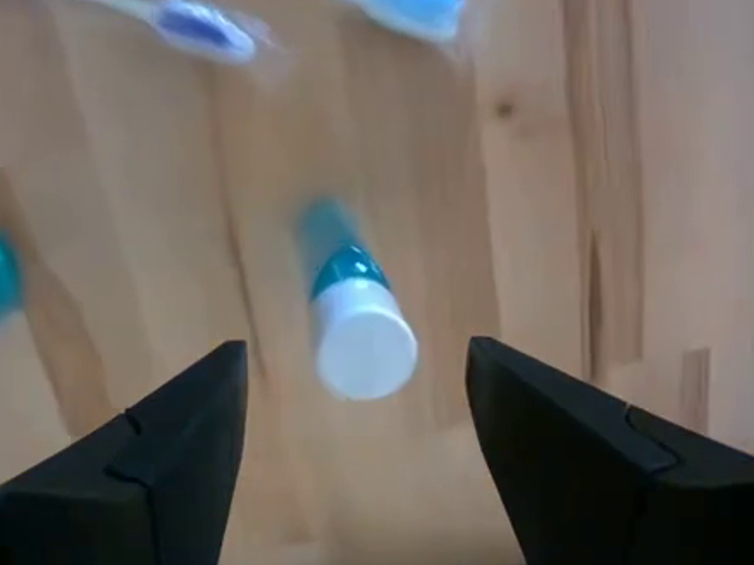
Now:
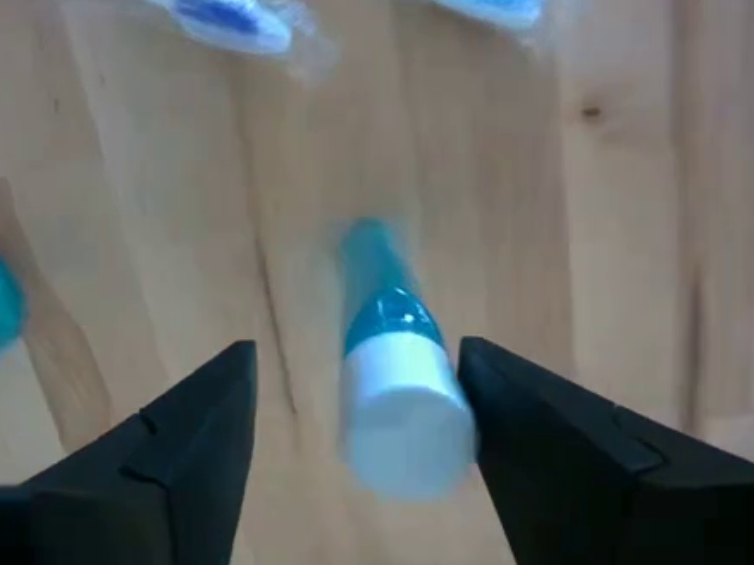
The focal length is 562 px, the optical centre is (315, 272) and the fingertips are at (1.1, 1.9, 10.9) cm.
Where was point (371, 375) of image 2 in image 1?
[335, 309]
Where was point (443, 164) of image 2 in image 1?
[383, 154]
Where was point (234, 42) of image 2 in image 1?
[209, 53]
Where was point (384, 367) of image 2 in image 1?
[346, 302]
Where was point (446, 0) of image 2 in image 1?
[380, 18]
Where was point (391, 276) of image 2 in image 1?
[346, 240]
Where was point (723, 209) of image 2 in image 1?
[613, 193]
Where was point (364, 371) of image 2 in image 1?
[329, 307]
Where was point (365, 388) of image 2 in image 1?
[331, 318]
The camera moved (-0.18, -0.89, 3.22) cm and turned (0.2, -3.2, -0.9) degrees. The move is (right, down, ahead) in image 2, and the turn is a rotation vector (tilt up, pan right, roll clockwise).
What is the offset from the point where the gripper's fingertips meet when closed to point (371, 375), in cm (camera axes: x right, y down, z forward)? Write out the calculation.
Same point in image 1: (335, 309)
Lens distortion: small
Without the rotation = (335, 309) rotated by (-0.2, 3.2, 0.9) degrees = (366, 312)
Shift in y = 312 - 375 = -63 px
Pixels from centre = 312 - 272 = 40 px
Depth = (focal length * move down - pixels from centre * move ahead) / shift = (562 * (-0.89) - 40 * 3.22) / (-63) = (-500.18 - 128.8) / (-63) = -628.98 / (-63) = 10.0 cm
Right of the camera = (x - centre x) * depth / focal length = (371 - 315) * 10.0 / 562 = 1.0 cm
Down from the camera = (y - centre y) * depth / focal length = (375 - 272) * 10.0 / 562 = 1.8 cm
Offset = (right, down, depth) - fingertips = (1.0, 1.8, 10.0) - (1.1, 1.9, 10.9) = (-0.1, -0.1, -0.9) cm
Between the fingers? yes
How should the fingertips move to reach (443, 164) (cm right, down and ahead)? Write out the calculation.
Same point in image 1: (383, 154)
Lens distortion: small
Without the rotation = (383, 154) rotated by (-0.2, 3.2, 0.9) degrees = (417, 156)
Shift in x = 417 - 443 = -26 px
Pixels from centre = 417 - 315 = 102 px
Depth = (focal length * move right - pixels from centre * move ahead) / shift = (562 * (-0.18) - 102 * 3.22) / (-26) = (-101.16 - 328.44) / (-26) = -429.6 / (-26) = 16.5 cm
Right of the camera = (x - centre x) * depth / focal length = (443 - 315) * 16.5 / 562 = 3.8 cm
Down from the camera = (y - centre y) * depth / focal length = (164 - 272) * 16.5 / 562 = -3.2 cm
Offset = (right, down, depth) - fingertips = (3.8, -3.2, 16.5) - (1.1, 1.9, 10.9) = (2.7, -5.1, 5.6) cm
Between the fingers? no
